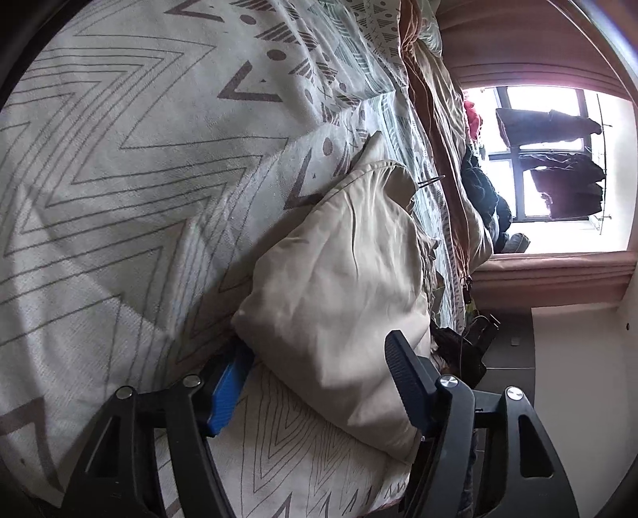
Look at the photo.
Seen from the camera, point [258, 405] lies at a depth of 11.3 cm.
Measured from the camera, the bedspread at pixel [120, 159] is 5.9 cm away.
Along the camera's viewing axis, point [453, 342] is 30.1 cm out.
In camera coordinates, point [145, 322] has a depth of 7.0 cm.
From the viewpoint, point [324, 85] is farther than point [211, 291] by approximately 8.0 cm.
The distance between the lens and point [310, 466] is 14.0 cm.
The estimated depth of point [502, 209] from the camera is 161.9 cm.
